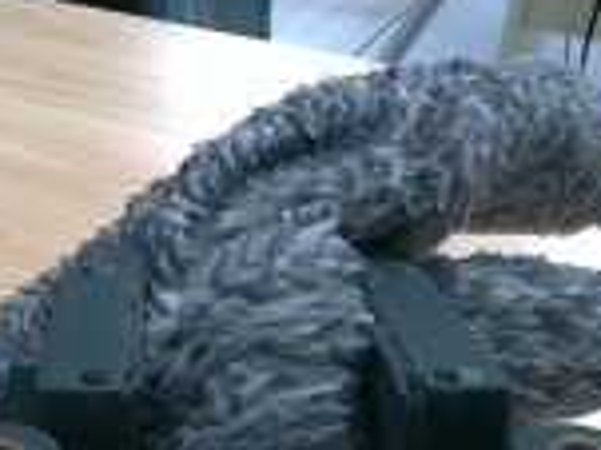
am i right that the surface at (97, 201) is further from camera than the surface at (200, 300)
Yep
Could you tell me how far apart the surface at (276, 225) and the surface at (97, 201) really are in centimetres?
I'd say 26.5 centimetres.
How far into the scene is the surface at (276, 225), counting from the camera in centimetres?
It's about 9.5 centimetres away.
